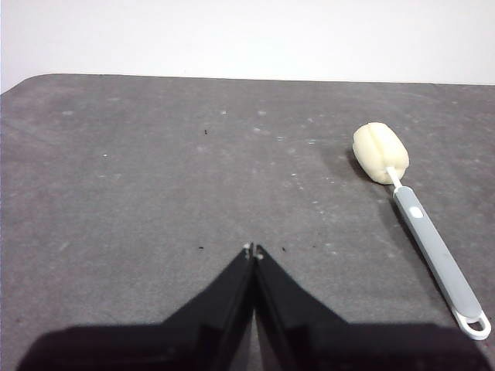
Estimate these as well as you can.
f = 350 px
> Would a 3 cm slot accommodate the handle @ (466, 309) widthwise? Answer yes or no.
Yes
